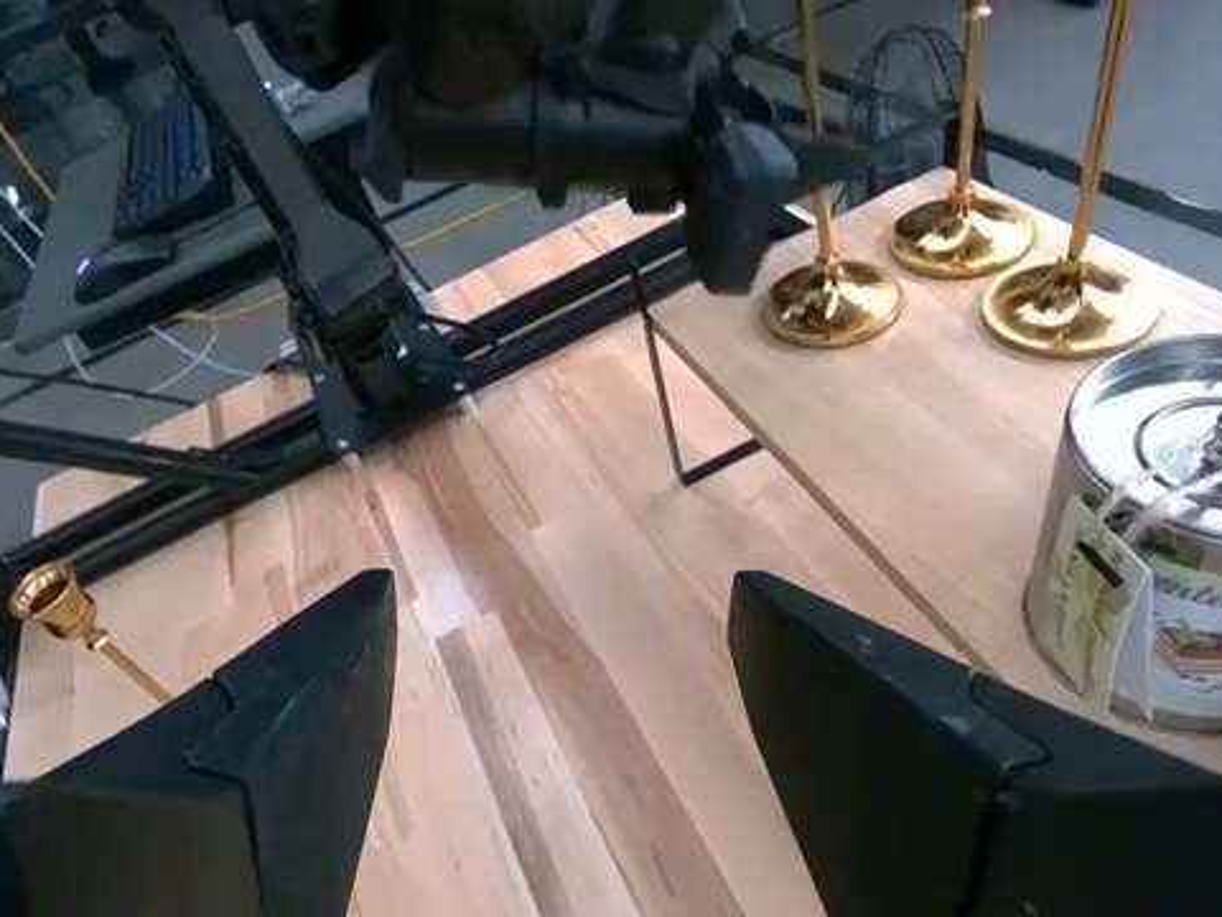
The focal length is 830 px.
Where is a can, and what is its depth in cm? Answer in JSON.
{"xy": [1177, 457], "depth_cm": 20.8}
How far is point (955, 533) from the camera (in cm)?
31.1
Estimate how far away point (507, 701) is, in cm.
48.9
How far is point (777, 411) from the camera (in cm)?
38.4
